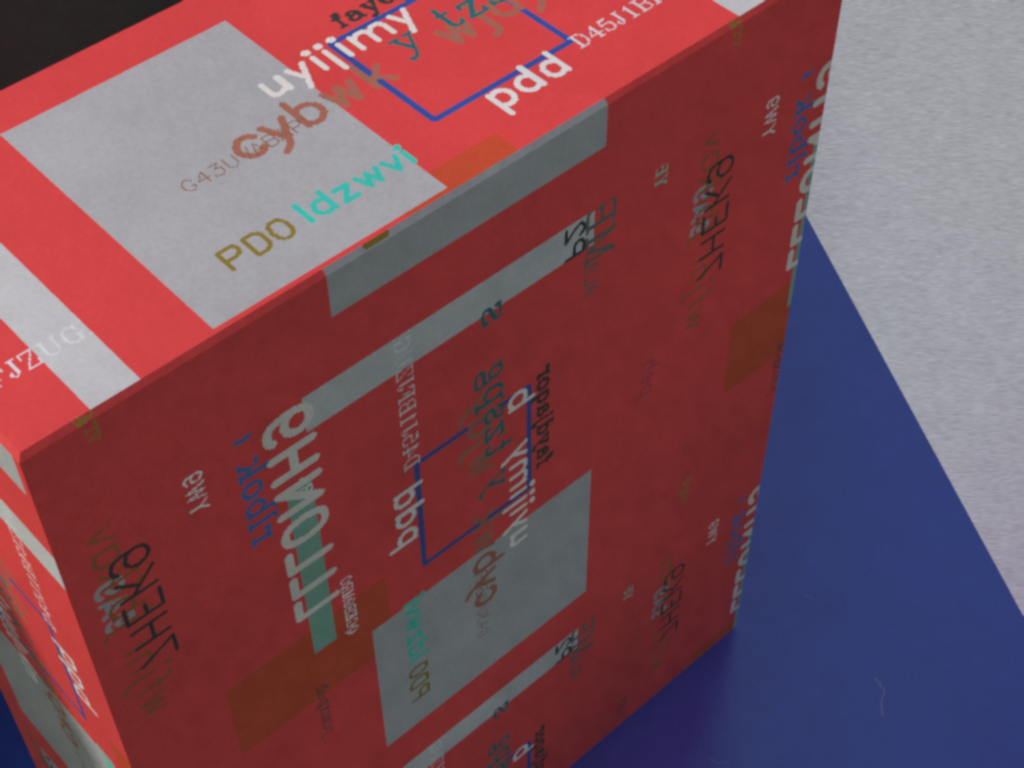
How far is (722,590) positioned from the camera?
1.296ft

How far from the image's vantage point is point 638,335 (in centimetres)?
29.2

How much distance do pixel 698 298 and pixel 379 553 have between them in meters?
0.076

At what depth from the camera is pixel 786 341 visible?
482mm

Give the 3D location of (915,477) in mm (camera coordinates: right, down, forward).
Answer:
(109, 25, 448)

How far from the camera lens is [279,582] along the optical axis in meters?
0.256

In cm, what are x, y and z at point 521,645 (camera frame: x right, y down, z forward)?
(0.2, 5.3, 33.3)

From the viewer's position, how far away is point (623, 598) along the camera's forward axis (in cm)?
35.5

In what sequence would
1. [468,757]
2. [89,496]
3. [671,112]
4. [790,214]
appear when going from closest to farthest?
[89,496] < [671,112] < [790,214] < [468,757]

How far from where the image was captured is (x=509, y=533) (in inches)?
11.85

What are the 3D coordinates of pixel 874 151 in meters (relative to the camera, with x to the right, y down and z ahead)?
(0.428, -0.274, 1.952)

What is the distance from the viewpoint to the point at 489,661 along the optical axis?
326mm

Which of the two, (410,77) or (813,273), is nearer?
(410,77)

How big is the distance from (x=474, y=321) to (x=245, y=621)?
0.058 m

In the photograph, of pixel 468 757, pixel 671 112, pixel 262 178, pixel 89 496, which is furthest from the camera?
pixel 468 757

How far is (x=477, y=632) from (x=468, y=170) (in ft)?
0.368

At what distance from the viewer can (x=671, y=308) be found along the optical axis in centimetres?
29.5

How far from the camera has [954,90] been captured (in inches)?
79.77

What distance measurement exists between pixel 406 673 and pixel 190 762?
0.049 metres

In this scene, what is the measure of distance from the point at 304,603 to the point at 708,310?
94 millimetres

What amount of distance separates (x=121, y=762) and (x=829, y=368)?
0.270 meters

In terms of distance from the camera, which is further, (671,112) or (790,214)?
(790,214)

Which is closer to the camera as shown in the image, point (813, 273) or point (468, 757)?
point (468, 757)
